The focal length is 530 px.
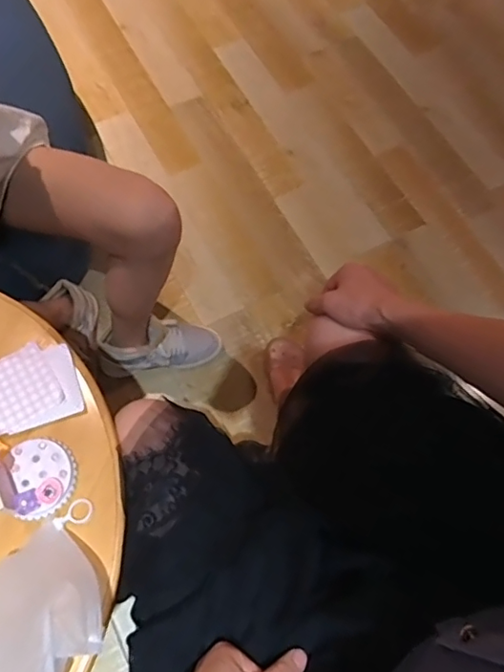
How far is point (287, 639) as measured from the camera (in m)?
0.450

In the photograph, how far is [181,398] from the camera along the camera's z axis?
107.9cm

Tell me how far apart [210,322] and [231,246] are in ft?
0.621

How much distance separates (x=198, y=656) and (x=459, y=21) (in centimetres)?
152.2

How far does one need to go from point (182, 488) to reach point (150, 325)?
0.519 metres

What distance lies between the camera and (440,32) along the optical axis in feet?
4.516

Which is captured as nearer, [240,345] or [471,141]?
[240,345]

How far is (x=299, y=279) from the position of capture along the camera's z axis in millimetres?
1191

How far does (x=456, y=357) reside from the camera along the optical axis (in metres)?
0.497

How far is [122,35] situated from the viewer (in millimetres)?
1396

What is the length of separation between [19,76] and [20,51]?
49 millimetres

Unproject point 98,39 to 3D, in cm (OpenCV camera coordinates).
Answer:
(-40.0, -77.2, 138.3)

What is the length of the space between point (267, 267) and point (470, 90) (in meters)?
0.683

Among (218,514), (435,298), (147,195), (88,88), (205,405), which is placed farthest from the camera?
(88,88)

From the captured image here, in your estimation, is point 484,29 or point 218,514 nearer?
point 218,514

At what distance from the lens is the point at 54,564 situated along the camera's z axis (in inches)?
18.63

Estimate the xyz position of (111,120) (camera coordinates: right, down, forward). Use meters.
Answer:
(-0.348, -0.531, 1.310)

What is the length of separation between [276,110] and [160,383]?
73.8 centimetres

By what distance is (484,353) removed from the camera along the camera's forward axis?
1.544 ft

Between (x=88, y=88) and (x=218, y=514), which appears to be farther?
(x=88, y=88)

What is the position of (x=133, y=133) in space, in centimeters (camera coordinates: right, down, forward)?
(-29.1, -49.4, 129.6)

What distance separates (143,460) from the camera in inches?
21.25

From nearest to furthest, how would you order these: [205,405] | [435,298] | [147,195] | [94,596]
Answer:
[94,596]
[147,195]
[205,405]
[435,298]
